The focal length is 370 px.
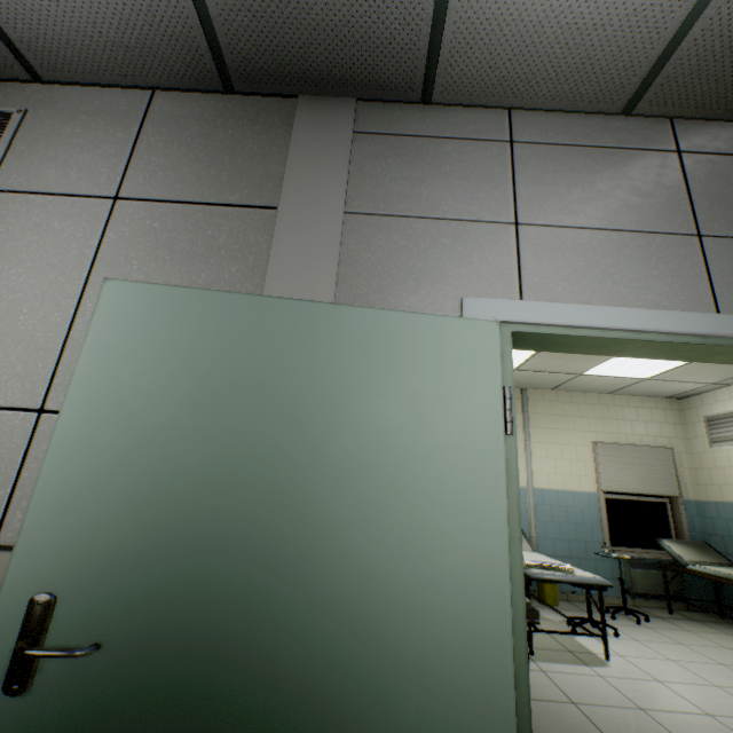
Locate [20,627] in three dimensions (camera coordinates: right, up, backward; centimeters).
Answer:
(-92, -69, -97)

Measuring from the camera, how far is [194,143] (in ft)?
5.93

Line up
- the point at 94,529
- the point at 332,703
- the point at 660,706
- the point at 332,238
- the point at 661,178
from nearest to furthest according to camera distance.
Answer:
1. the point at 332,703
2. the point at 94,529
3. the point at 332,238
4. the point at 661,178
5. the point at 660,706

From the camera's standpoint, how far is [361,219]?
1.66 meters

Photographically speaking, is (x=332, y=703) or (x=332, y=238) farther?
(x=332, y=238)

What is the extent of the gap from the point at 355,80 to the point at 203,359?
1553 mm

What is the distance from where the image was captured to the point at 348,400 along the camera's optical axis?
4.08 ft

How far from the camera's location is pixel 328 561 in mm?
1090

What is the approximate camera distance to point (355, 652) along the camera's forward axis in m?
1.03

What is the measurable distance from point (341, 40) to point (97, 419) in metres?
1.84

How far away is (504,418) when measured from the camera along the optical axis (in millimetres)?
1344

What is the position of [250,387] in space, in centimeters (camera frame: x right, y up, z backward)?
(-39, -7, -122)

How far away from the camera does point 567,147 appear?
1.80 meters

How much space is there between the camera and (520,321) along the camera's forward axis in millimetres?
1475

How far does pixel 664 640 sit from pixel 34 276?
651 centimetres

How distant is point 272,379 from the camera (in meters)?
1.24

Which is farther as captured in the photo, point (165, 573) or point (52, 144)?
point (52, 144)

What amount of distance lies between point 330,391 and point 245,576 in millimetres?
600

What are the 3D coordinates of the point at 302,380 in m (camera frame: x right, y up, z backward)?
(-0.22, -0.05, -1.25)

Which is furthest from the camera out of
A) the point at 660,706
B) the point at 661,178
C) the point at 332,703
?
the point at 660,706

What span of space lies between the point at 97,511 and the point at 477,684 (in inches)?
47.0

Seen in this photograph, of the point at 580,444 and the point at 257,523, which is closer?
the point at 257,523

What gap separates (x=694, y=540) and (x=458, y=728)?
7.16m
